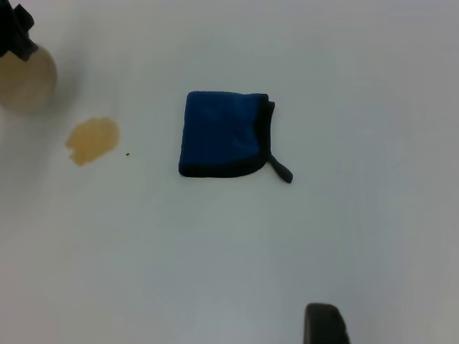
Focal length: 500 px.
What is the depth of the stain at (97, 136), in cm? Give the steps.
True size ≈ 6.0 cm
Opposite edges: (73, 149), (117, 126)
Apparent size = √((117 - 73)² + (149 - 126)²) = 50 px
Depth = focal length × true size / apparent size = 500 × 6.0 / 50 = 60.0 cm
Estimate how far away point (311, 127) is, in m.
0.60
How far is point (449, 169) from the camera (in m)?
0.56
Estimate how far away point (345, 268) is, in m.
0.51
